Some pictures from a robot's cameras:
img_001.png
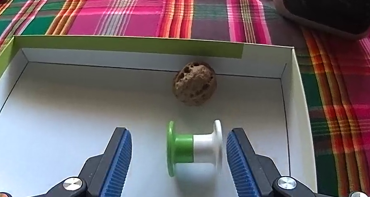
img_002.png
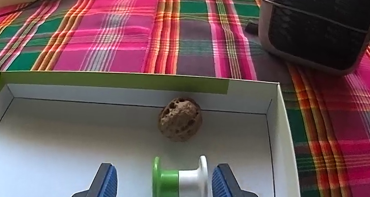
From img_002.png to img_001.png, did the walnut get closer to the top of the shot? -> yes
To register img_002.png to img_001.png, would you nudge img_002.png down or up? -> up
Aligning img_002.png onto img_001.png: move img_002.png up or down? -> up
